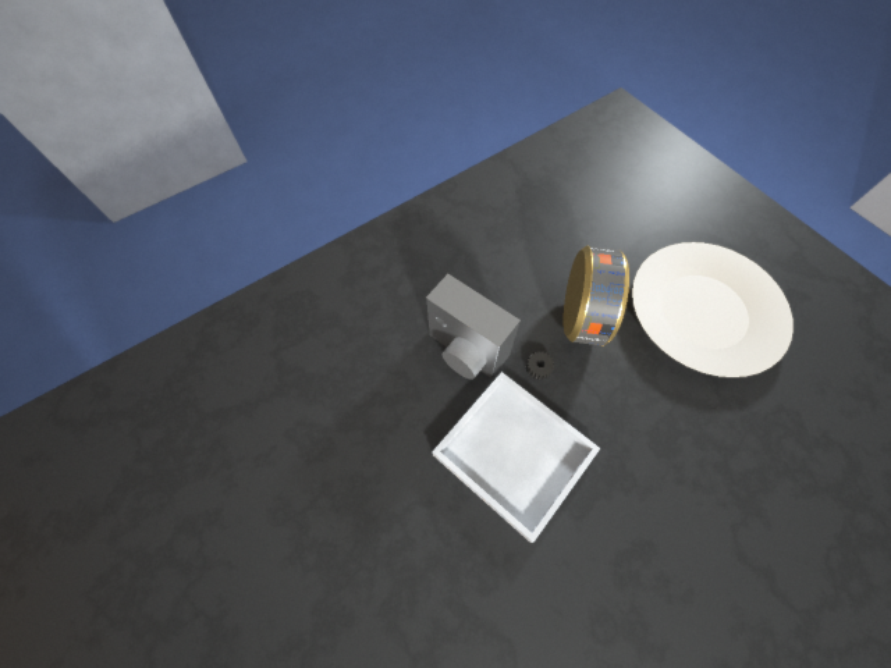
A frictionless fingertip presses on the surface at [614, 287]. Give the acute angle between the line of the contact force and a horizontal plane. approximately 69 degrees
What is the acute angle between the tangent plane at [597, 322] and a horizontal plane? approximately 62 degrees
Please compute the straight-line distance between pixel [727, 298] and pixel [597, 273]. approximately 0.18 m
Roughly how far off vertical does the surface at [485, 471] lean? approximately 90 degrees
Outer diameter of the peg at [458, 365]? approximately 0.03 m
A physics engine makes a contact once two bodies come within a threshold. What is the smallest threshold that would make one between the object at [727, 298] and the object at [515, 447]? approximately 0.11 m
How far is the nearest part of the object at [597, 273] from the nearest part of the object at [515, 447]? approximately 0.06 m
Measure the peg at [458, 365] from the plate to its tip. approximately 0.02 m
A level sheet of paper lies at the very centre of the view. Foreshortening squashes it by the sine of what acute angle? approximately 64 degrees
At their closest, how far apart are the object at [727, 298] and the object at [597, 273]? approximately 0.03 m
